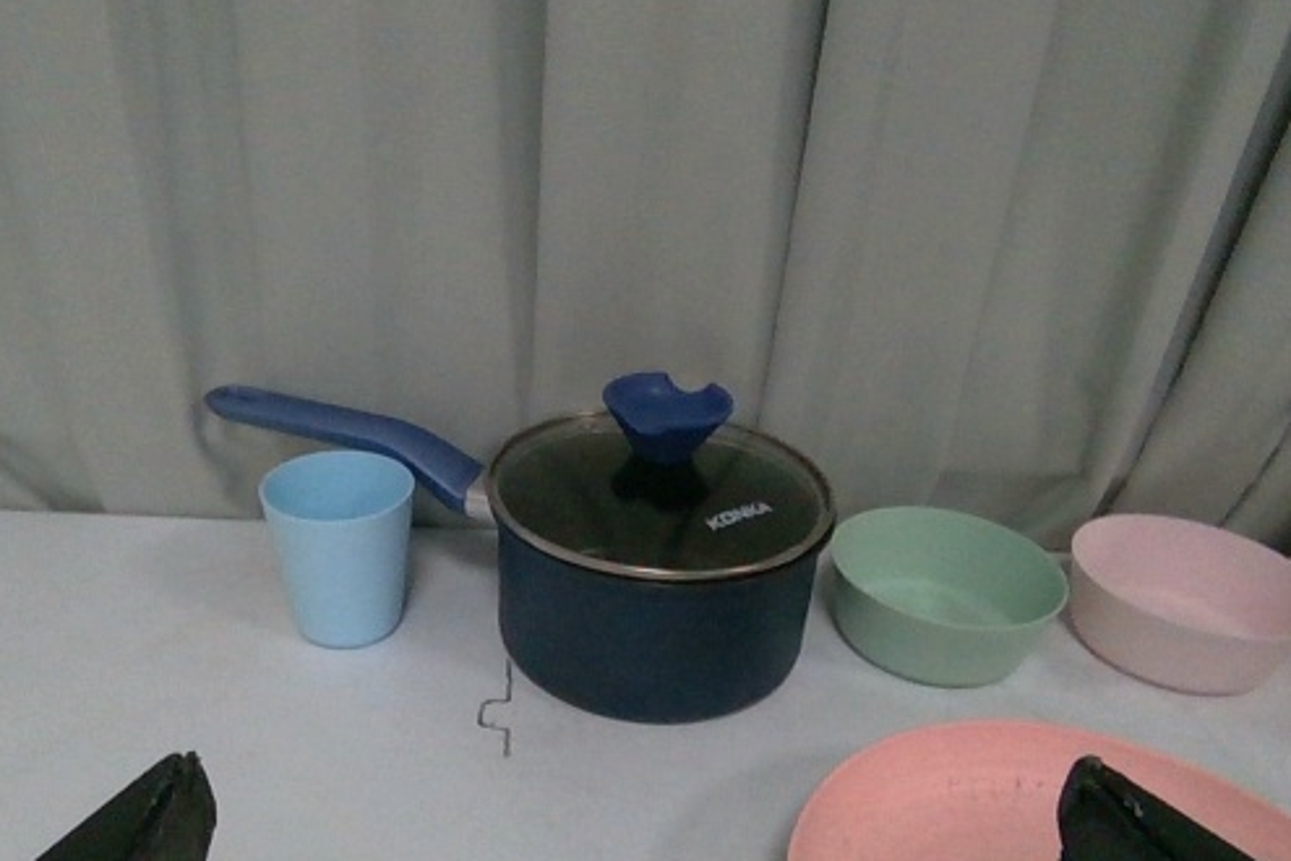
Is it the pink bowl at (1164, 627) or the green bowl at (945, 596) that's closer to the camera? Between the pink bowl at (1164, 627) and the green bowl at (945, 596), the one that comes first in depth is the pink bowl.
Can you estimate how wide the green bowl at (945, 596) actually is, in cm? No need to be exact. The width across the green bowl at (945, 596) works out to 12 cm.
